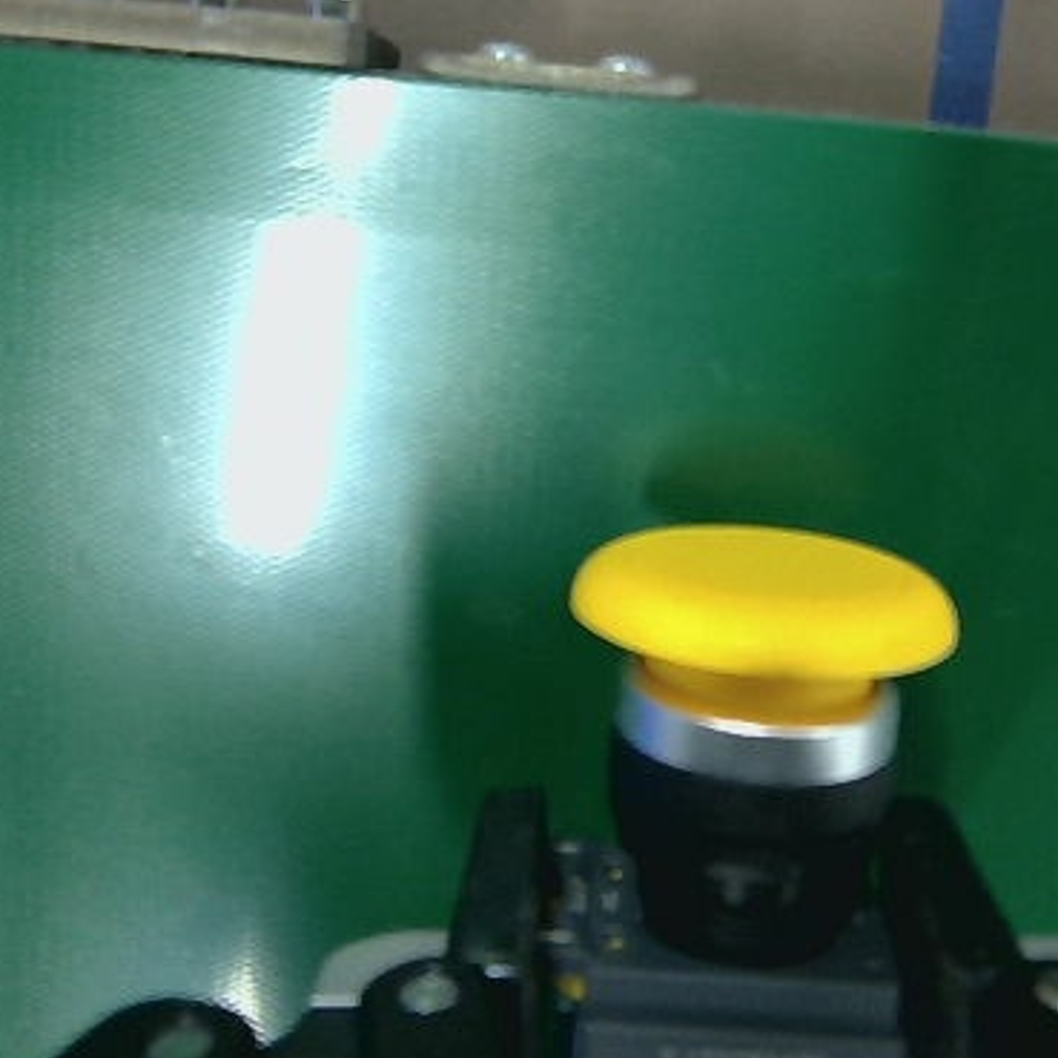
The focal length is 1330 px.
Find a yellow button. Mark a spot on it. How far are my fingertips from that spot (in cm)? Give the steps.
Where the fingertips would meet: at (732, 872), depth ≈ 16.0 cm
Yellow button: at (752, 620), depth ≈ 14.0 cm
Forward = object depth − fingertip depth = 14.0 − 16.0 = -2.0 cm
Right of the fingertips ≈ 0.1 cm
Down from the fingertips ≈ -3.4 cm
Total distance = √(forward² + right² + down²) = √((-2.0)² + 0.1² + (-3.4)²) = 3.9 cm
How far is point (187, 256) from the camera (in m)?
0.162
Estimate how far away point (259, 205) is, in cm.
16.1
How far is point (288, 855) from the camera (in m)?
0.175
